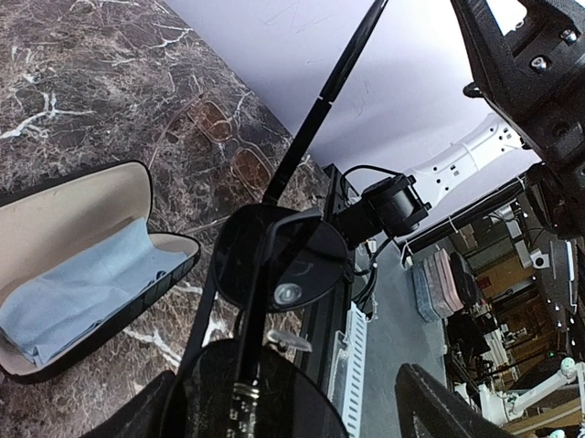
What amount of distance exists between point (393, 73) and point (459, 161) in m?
0.266

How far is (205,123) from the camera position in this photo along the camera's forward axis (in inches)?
15.23

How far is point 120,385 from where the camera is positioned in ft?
0.536

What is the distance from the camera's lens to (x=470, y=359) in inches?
123.60

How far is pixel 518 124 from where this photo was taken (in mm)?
104

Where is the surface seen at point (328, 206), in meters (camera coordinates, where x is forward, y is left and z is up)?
(0.556, -0.078, 0.024)

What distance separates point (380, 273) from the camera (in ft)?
1.911

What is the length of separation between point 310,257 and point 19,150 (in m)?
0.229

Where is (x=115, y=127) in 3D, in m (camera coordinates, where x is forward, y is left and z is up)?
(0.264, 0.163, 0.090)

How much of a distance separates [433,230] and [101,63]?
74.8cm

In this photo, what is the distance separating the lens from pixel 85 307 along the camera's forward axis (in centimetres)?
14.4

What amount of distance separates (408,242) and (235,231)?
0.725 metres

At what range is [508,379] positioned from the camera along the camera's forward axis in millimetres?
3346

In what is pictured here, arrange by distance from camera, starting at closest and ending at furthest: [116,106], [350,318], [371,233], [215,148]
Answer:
[116,106] < [215,148] < [350,318] < [371,233]

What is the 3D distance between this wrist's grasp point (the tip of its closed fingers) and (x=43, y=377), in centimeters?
11.3

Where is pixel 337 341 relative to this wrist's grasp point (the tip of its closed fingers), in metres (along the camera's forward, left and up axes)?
(0.274, -0.063, -0.097)

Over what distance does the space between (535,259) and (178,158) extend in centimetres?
86.1

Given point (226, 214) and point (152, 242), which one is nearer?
point (152, 242)

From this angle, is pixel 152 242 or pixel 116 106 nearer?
pixel 152 242

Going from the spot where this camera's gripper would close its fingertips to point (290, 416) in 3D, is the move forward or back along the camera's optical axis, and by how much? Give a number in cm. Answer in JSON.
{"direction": "back", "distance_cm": 2.2}

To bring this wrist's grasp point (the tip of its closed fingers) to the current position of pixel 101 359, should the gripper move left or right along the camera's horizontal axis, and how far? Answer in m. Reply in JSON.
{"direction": "left", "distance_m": 0.120}

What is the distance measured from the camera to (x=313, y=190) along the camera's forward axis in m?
0.538

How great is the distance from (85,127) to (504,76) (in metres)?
0.303

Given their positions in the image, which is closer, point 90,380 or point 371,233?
point 90,380

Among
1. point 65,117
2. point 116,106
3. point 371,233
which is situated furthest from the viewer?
point 371,233

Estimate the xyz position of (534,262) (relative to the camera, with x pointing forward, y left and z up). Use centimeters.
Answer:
(64.8, -66.4, -11.2)

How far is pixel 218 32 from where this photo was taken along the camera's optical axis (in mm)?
568
